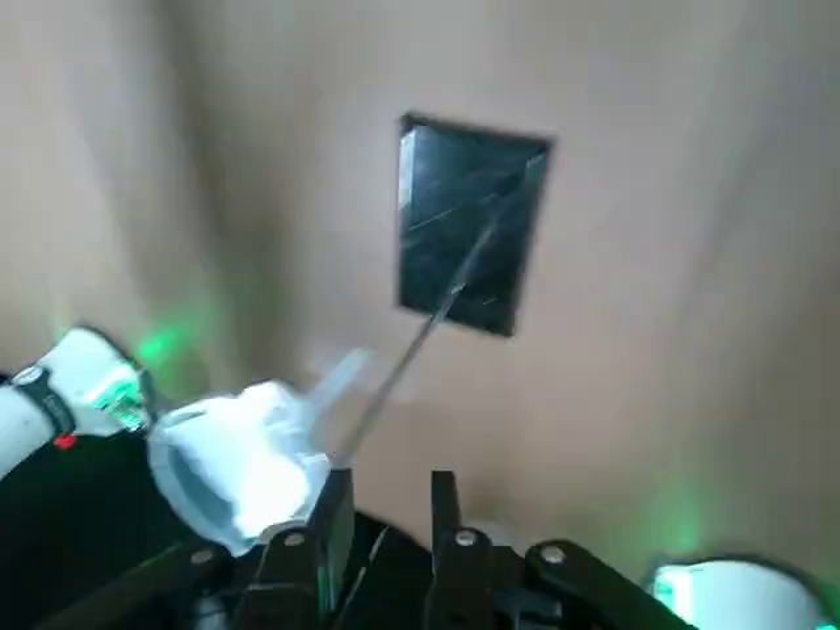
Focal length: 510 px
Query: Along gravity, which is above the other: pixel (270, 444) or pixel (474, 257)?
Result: Pixel (270, 444)
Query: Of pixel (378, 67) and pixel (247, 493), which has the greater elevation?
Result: Pixel (247, 493)
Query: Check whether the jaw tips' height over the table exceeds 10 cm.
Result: Yes
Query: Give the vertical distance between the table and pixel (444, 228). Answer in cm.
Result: 1.8 cm
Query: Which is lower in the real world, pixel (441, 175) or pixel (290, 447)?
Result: Pixel (441, 175)
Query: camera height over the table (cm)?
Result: 43.2 cm
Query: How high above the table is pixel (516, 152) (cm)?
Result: 1.7 cm
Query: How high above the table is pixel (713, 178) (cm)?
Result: 0.0 cm
